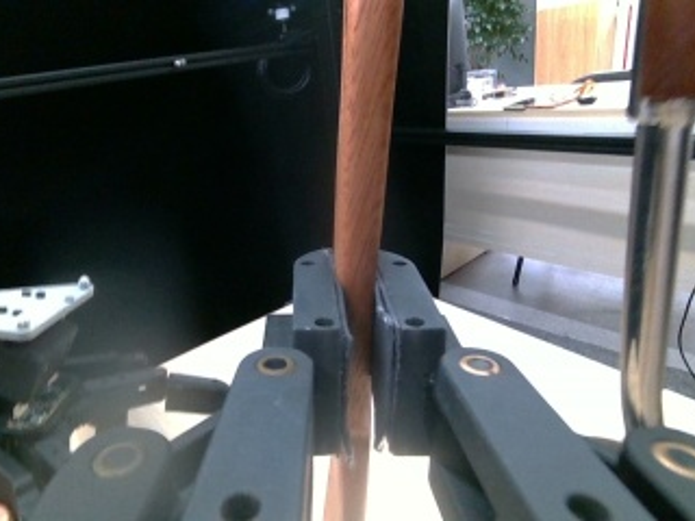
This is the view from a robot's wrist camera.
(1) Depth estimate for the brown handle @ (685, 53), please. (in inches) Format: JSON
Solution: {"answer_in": 4.5}
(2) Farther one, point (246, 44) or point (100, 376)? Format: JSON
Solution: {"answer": "point (246, 44)"}
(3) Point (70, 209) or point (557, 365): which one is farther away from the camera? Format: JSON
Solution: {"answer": "point (70, 209)"}
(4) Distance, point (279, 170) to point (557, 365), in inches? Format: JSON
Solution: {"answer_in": 47.5}
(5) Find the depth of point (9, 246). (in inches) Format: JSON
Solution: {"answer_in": 41.8}
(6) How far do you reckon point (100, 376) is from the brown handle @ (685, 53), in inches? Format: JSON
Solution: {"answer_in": 11.8}
